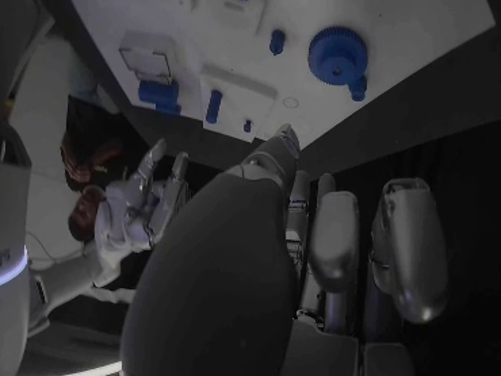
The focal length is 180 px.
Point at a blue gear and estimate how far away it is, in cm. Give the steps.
Pixel: (336, 56)
Opposite edges: (338, 27), (338, 84)
Span in pixels = 84 - 27 = 57 px
Actual span: about 4.7 cm
Distance = focal length * actual span / span in pixels = 180 * 4.7 / 57 = 14.8 cm
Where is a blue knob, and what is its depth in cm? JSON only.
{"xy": [214, 103], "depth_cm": 23.2}
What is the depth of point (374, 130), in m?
0.256
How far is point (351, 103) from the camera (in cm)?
21.7
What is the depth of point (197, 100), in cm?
28.9
